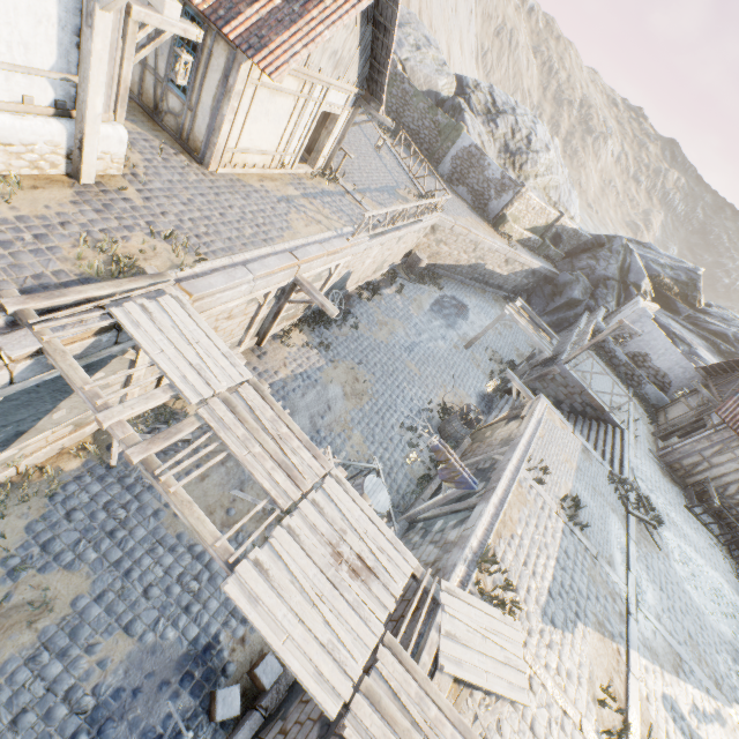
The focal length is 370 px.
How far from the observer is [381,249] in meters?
16.0

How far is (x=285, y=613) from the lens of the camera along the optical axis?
4574mm

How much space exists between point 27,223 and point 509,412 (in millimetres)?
14475

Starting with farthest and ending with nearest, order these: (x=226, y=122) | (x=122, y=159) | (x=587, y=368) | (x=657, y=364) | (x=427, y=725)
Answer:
(x=657, y=364), (x=587, y=368), (x=226, y=122), (x=122, y=159), (x=427, y=725)

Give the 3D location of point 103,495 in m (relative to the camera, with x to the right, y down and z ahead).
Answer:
(-5.21, 2.47, 7.23)

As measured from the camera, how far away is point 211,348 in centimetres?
635

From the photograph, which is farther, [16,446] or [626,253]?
[626,253]

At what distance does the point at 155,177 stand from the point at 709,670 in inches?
718

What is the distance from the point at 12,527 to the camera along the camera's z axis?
6262mm

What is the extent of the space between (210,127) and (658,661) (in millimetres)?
16673

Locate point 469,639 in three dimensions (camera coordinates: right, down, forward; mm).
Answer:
(1580, 4264, 5844)

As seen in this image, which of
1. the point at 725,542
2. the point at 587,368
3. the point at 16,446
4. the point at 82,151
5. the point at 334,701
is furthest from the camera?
the point at 587,368

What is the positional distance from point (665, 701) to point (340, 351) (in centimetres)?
1228

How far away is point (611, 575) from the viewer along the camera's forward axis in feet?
30.8

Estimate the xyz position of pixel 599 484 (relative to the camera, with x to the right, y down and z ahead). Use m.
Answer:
(7.56, 3.77, 12.13)

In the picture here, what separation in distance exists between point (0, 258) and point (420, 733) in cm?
879

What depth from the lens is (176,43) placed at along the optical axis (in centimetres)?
884

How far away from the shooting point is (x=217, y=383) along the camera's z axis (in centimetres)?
596

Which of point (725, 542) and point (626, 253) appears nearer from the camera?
point (725, 542)

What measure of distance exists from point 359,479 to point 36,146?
29.1 feet

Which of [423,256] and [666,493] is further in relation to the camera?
[423,256]

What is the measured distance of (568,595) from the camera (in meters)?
8.07

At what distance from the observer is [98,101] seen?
21.0ft
